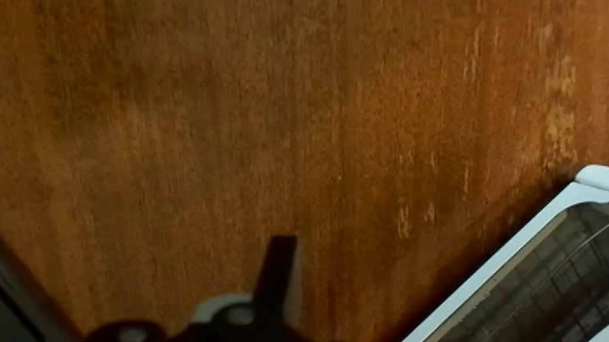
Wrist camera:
**Question:** Depth of the point at (120, 93) from the viewer (centimetres)?
**Answer:** 37

**Question:** For the log: distance between the point at (298, 121) and the point at (59, 128) (centimetres)?
**Answer:** 15

**Question:** Is the camera closer to the point at (106, 12) than to the point at (472, 110)? Reply YES or NO.
**Answer:** YES

**Question:** What's the distance from my viewpoint to the point at (498, 256) (centimetres)?
**Answer:** 47

